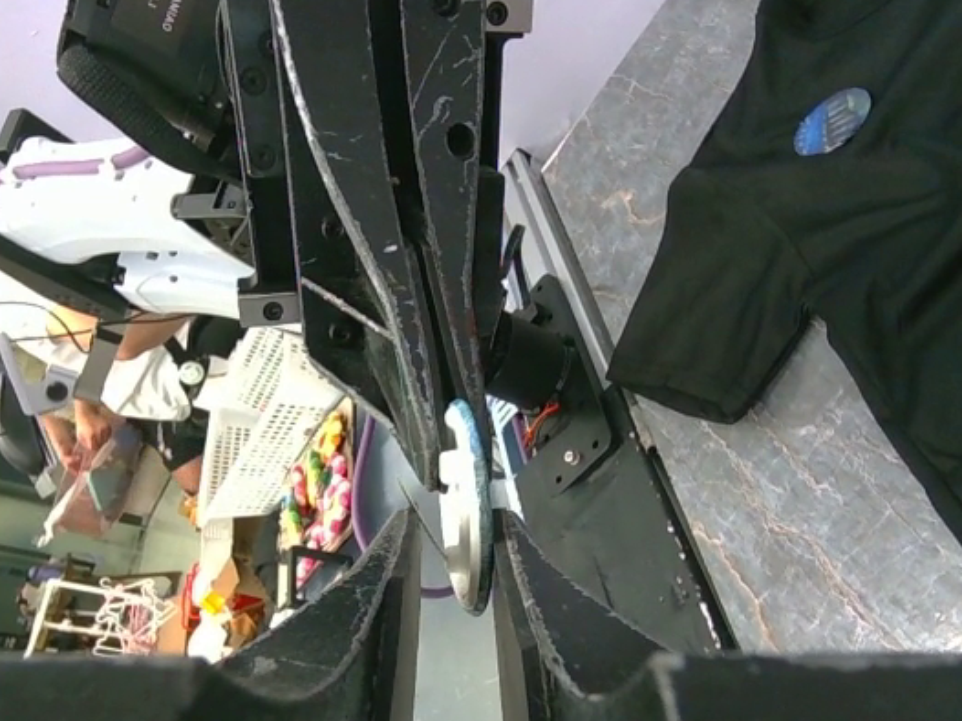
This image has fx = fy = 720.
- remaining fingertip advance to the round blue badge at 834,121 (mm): 301
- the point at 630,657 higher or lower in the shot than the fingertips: lower
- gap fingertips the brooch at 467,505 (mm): 15
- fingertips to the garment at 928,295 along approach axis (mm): 169
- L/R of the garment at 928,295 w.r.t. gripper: right
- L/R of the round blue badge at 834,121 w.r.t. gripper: right
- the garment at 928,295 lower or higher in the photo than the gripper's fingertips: higher
